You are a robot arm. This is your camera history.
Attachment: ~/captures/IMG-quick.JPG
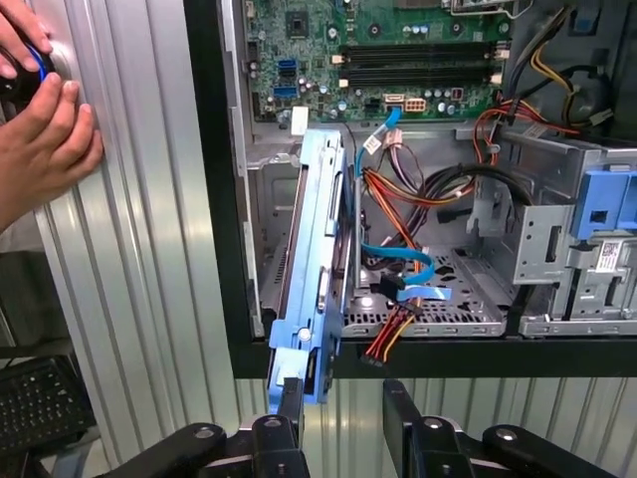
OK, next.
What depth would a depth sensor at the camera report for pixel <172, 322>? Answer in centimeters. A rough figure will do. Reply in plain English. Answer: Close to 51 cm.
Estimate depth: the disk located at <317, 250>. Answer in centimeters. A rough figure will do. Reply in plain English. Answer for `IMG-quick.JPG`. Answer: 21 cm, roughly.
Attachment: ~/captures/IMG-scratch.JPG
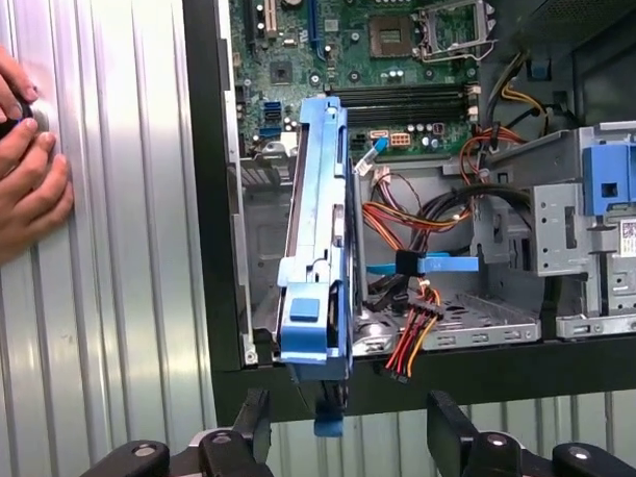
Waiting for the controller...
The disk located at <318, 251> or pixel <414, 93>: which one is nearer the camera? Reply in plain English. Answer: Going with the disk located at <318, 251>.
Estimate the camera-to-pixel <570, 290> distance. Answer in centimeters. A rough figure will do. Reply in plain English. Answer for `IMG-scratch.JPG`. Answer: Its depth is about 29 cm.
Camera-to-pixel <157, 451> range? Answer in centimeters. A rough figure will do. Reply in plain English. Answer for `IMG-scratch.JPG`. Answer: It's 10 cm away.
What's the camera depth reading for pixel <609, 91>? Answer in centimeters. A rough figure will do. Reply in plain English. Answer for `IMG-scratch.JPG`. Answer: Approximately 38 cm.
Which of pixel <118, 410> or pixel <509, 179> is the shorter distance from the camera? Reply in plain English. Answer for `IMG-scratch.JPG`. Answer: Pixel <509, 179>, it seems.
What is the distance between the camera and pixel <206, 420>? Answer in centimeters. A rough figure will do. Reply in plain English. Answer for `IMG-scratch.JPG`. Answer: 43 cm from the camera.
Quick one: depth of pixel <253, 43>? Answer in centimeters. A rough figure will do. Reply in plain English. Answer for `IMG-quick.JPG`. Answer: It's 36 cm away.
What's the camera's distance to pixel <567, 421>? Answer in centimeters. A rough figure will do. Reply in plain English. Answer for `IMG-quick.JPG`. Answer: 54 cm from the camera.
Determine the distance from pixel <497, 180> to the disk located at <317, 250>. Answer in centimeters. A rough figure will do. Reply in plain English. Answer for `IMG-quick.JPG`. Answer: ~24 cm
